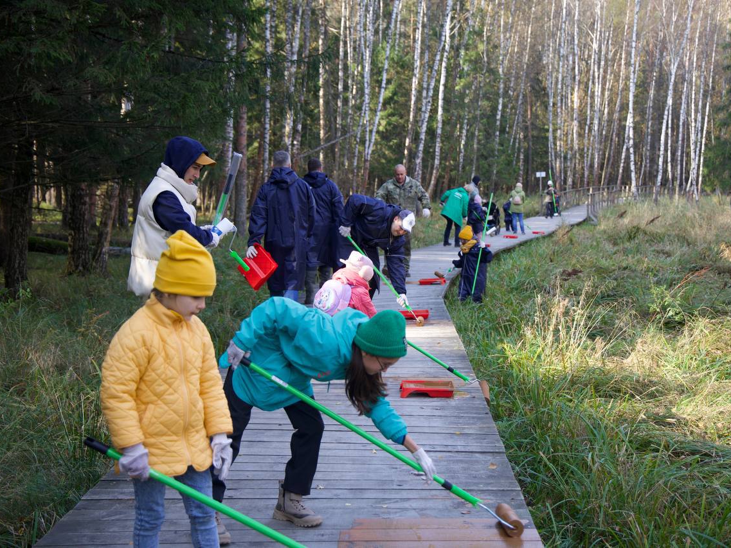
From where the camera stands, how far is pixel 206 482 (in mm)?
2954

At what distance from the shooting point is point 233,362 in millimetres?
3353

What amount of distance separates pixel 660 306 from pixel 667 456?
4.46 metres

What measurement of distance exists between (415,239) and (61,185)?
36.6 feet

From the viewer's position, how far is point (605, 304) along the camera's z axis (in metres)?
9.89

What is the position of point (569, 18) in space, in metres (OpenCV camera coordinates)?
(11.45, -14.33, 37.56)

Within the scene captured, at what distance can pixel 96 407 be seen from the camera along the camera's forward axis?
17.9ft

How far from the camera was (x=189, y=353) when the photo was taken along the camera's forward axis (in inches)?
114

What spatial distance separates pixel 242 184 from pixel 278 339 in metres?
13.5

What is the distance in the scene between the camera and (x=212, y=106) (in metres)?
7.95

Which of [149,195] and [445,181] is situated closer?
[149,195]

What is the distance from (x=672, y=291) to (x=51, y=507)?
8.40 metres

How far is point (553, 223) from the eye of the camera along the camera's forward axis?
2514 centimetres

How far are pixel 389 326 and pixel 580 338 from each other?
5.23 meters

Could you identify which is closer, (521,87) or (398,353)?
(398,353)

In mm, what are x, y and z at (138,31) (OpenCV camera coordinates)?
(-2550, -2732, 7622)

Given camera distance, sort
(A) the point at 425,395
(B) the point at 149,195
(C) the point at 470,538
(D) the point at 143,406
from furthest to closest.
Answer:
1. (A) the point at 425,395
2. (B) the point at 149,195
3. (C) the point at 470,538
4. (D) the point at 143,406

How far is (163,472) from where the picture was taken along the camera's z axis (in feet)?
9.02

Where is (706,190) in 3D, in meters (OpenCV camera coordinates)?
(20.63, -5.06, 40.47)

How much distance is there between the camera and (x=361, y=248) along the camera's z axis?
27.7 feet

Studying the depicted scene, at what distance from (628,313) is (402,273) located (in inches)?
127

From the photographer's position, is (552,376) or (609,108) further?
(609,108)

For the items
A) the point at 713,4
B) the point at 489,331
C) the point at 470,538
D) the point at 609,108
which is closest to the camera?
the point at 470,538
